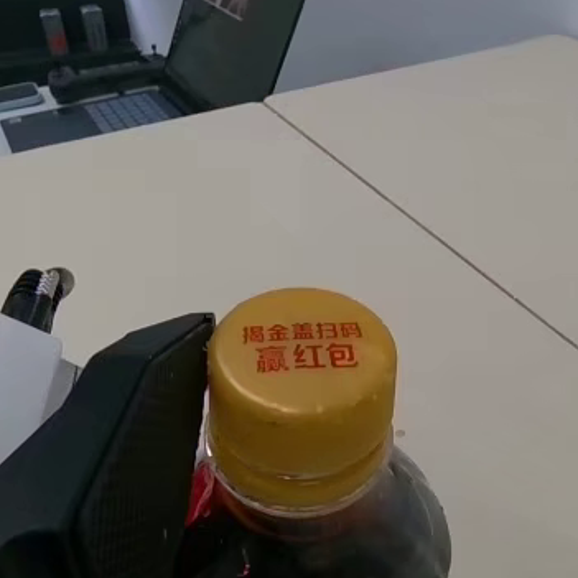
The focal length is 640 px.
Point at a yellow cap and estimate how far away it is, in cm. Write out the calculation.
Position in the image: (302, 361)
Endpoints: (299, 508), (304, 289)
Size in the image = sqrt((304 - 299)^2 + (508 - 289)^2) = 219 px
Physical size ≈ 3.3 cm
Distance from the camera = focal length * physical size / size in the image = 640 * 3.3 / 219 = 9.6 cm
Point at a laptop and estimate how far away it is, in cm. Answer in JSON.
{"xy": [241, 12], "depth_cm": 85.7}
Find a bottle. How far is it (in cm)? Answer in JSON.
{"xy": [313, 564], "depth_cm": 10.4}
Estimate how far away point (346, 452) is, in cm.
9.1
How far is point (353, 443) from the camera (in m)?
0.090
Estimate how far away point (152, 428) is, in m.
0.073
